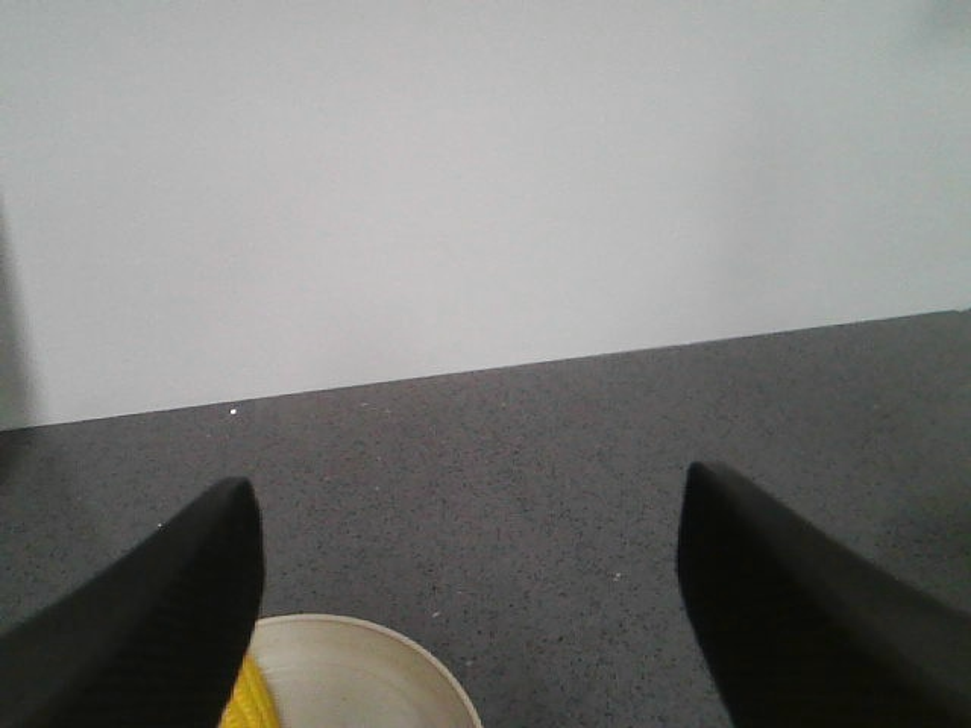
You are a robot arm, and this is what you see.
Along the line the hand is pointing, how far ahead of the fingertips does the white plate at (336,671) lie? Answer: 18.0 centimeters
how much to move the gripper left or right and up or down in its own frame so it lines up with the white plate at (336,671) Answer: 6.1 centimeters to the left; 21.5 centimeters down
